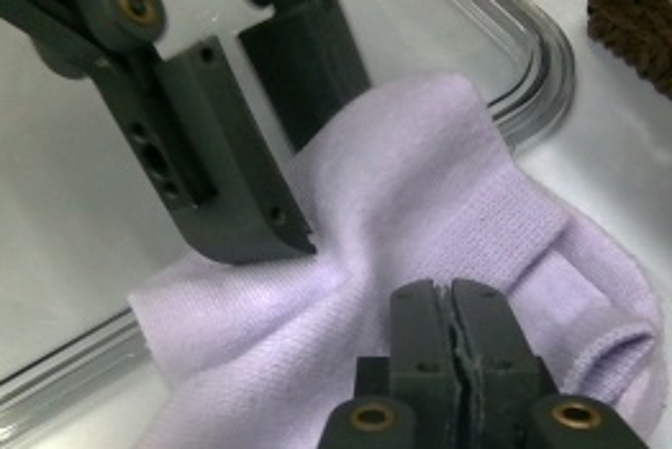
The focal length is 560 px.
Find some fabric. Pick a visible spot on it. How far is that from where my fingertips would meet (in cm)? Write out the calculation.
Where the fingertips would meet: pixel (437, 326), depth ≈ 11.2 cm
Fabric: pixel (424, 206), depth ≈ 10.0 cm
Forward = object depth − fingertip depth = 10.0 − 11.2 = -1.2 cm
Right of the fingertips ≈ -0.3 cm
Down from the fingertips ≈ -2.2 cm
Distance = √(forward² + right² + down²) = √((-1.2)² + (-0.3)² + (-2.2)²) = 2.5 cm
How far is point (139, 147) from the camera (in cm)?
9.5
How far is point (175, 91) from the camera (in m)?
0.091
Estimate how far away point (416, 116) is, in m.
0.097
